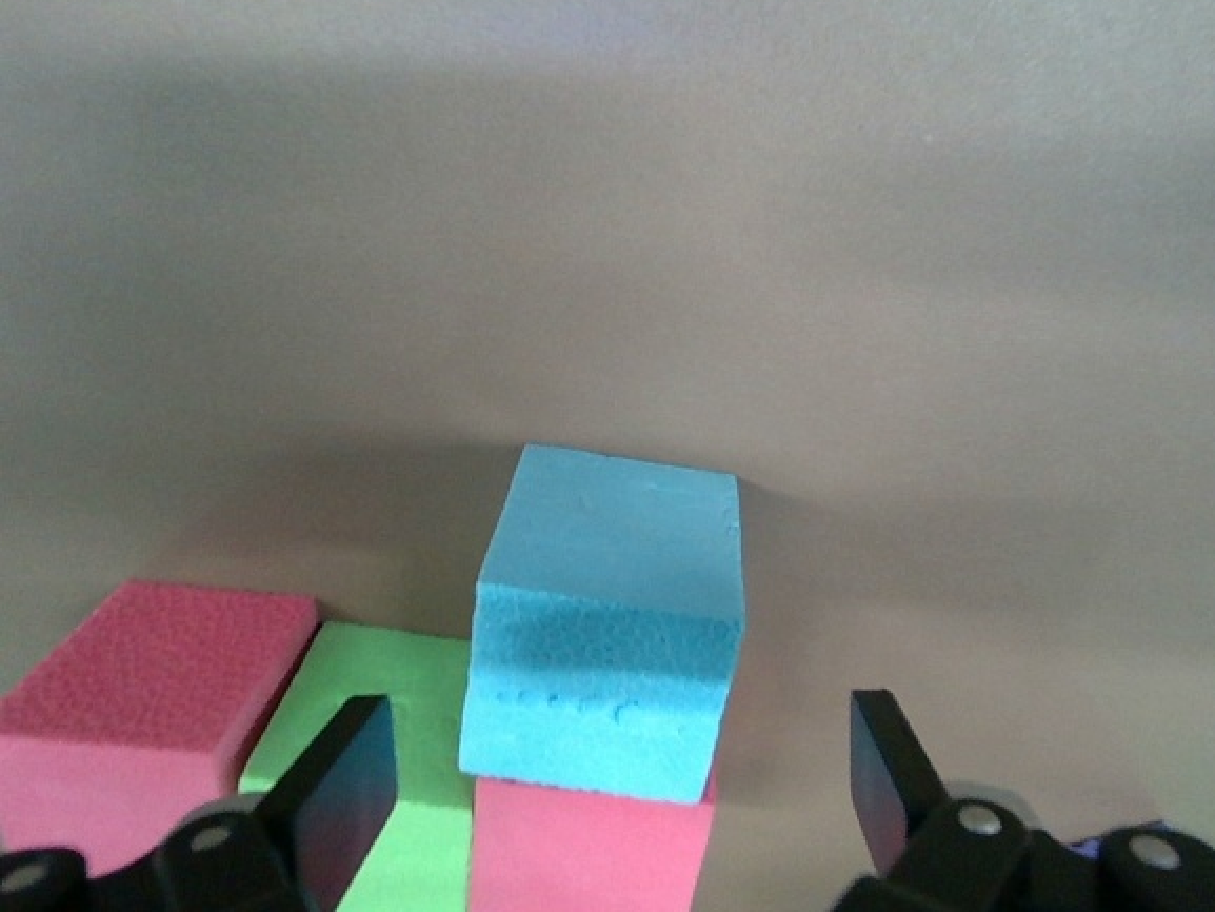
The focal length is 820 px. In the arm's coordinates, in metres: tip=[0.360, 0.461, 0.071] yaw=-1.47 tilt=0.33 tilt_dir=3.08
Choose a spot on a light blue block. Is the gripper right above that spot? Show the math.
Light blue block: pixel (605, 624)
Going straight down, the gripper lands at: (631, 662)
Error right in the picture ≈ -0.005 m
Error up in the picture ≈ 0.011 m
Picture right, in the arm's axes = (cos(yaw), sin(yaw)) = (cos(-1.47), sin(-1.47)) = (0.101, -0.995)
Picture up, in the arm's axes = (-sin(yaw), cos(yaw)) = (0.995, 0.101)
Move = error right × picture right + error up × picture up = -0.005 × (0.101, -0.995) + 0.011 × (0.995, 0.101) = (0.010, 0.006) m
New position = tip + move = (0.360, 0.461) + (0.010, 0.006) = (0.370, 0.467) m
Length of the move = √(0.010² + 0.006²) = 0.012 m
Lined up (within 0.02 m)? 0.012 < 0.02, so yes
